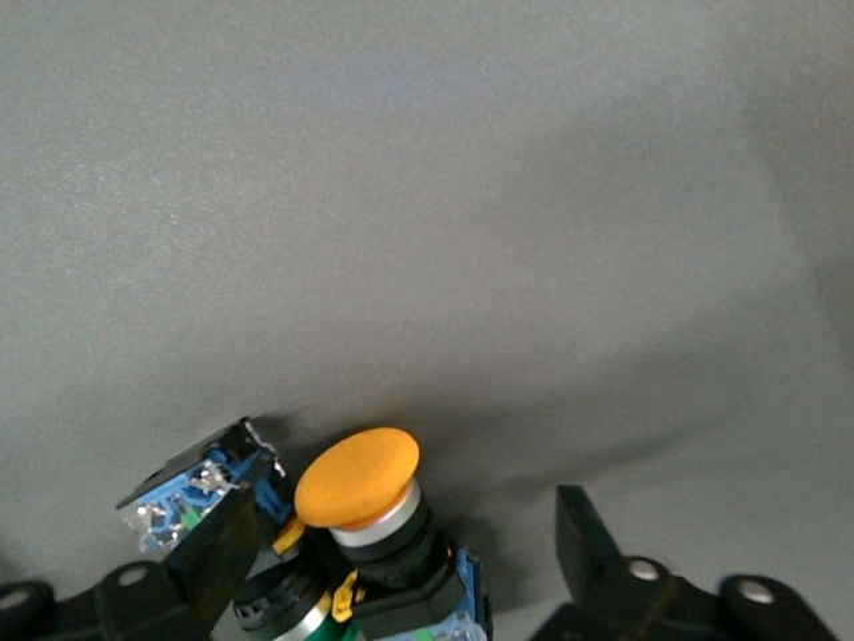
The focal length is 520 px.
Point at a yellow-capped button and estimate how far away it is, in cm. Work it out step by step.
Location: (356, 478)
Edge pixels: (301, 519), (416, 442)
Apparent size = √((416 − 301)² + (519 − 442)²) = 138 px
True size ≈ 4.0 cm
Distance from the camera = focal length × true size ÷ apparent size = 520 × 4.0 ÷ 138 = 15.1 cm
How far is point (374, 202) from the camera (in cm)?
14.6
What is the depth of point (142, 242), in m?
0.151
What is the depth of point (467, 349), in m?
0.158
